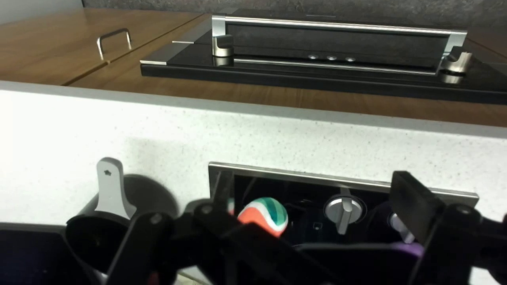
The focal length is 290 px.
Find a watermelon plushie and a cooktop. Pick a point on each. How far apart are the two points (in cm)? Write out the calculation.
Watermelon plushie: at (264, 212), depth: about 29.9 cm
Cooktop: at (250, 46), depth: about 53.6 cm
Difference across the image: about 25.0 cm
Depth difference = 53.6 - 29.9 = 23.7 cm
Distance = sqrt(difference across the image^2 + depth difference^2) = sqrt(25.0^2 + 23.7^2) = 34.4 cm
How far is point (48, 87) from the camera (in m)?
0.358
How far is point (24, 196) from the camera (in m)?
0.446
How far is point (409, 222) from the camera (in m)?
0.139
